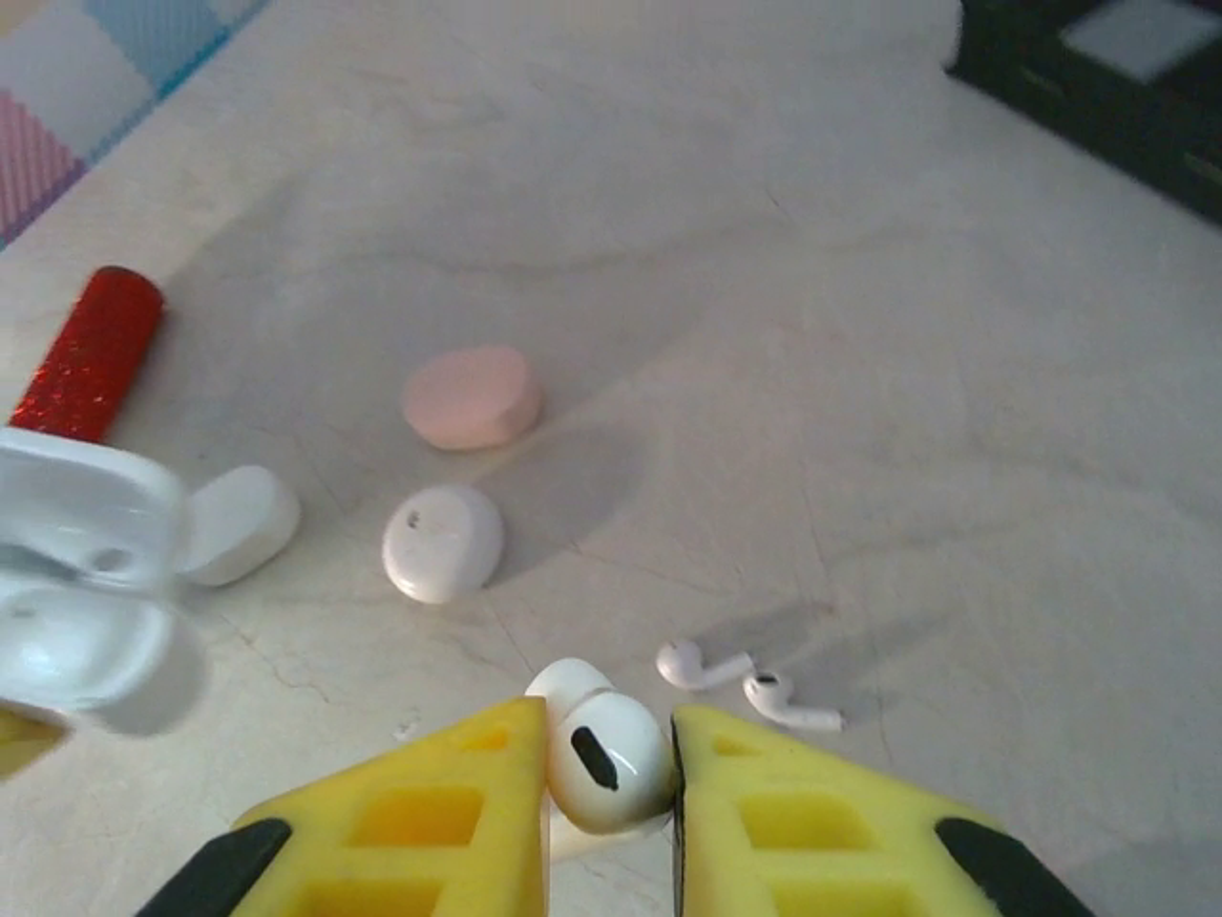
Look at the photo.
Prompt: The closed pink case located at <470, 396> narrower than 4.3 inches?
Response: Yes

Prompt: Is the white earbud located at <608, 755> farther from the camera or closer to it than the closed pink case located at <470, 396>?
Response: closer

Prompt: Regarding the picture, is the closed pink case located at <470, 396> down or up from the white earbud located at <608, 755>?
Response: up

